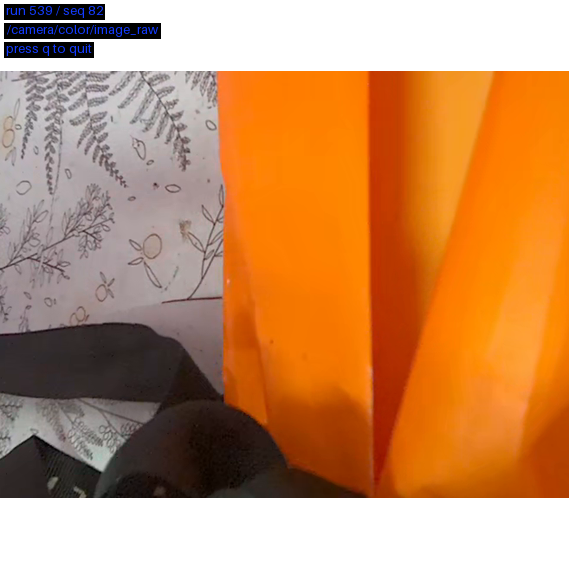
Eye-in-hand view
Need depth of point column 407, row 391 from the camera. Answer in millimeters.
87 mm
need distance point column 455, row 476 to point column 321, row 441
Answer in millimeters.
26 mm
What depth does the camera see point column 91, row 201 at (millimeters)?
212 mm
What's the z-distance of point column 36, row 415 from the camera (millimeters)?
216 mm
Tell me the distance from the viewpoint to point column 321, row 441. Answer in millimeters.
99 mm
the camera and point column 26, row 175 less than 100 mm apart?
no
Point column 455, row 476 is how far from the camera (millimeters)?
79 mm
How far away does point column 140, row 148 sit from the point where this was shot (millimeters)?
199 mm
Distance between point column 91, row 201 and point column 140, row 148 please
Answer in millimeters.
29 mm
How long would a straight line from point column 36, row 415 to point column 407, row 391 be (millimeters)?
173 mm
